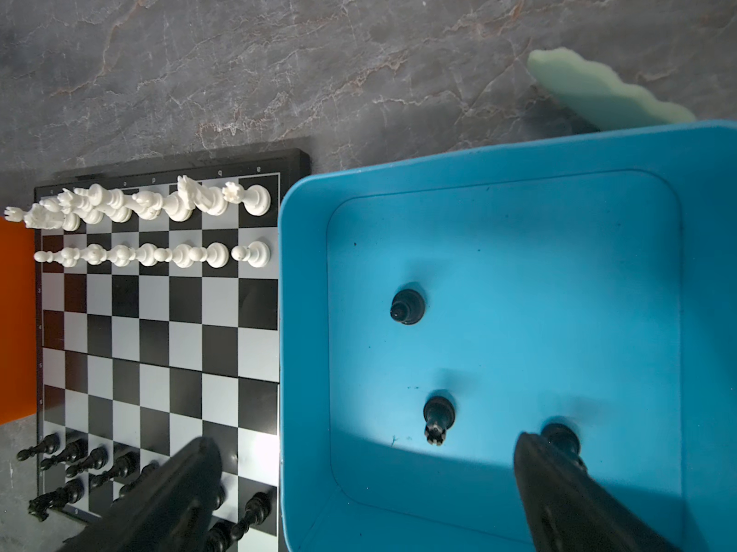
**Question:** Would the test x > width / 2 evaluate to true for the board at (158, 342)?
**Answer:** no

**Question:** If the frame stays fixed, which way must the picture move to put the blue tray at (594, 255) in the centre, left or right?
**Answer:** left

